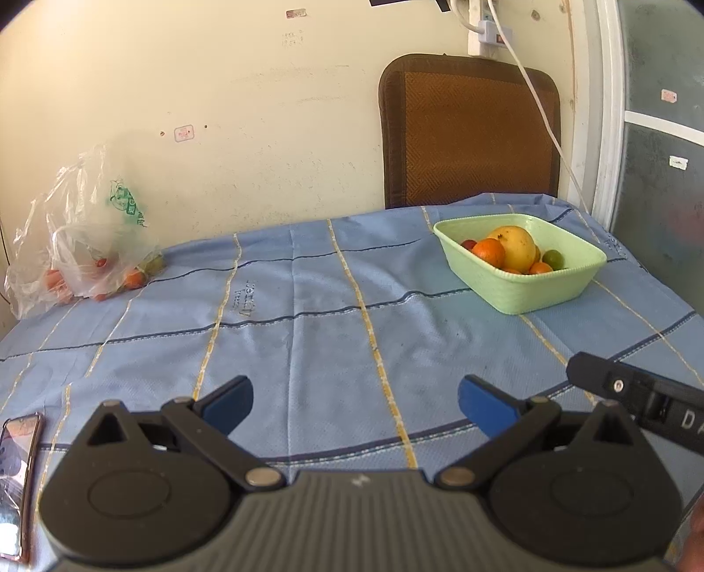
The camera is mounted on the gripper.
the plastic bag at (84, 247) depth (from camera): 36.8 centimetres
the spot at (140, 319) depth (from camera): 34.6 centimetres
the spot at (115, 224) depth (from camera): 41.8 centimetres
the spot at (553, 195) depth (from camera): 59.0 centimetres
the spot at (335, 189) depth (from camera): 53.1 centimetres
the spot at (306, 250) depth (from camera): 50.2 centimetres
